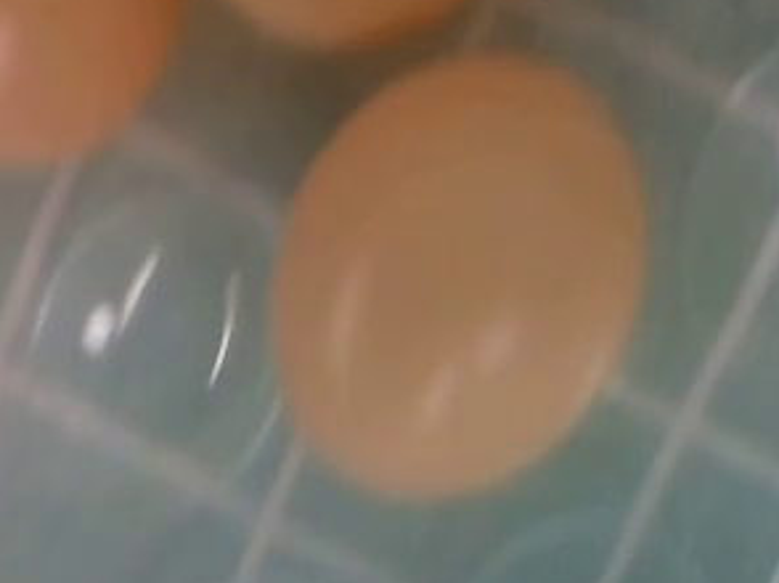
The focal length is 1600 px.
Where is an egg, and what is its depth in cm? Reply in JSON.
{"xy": [462, 253], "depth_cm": 18.3}
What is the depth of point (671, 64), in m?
0.21
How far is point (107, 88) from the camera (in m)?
0.20
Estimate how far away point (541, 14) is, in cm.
21.0
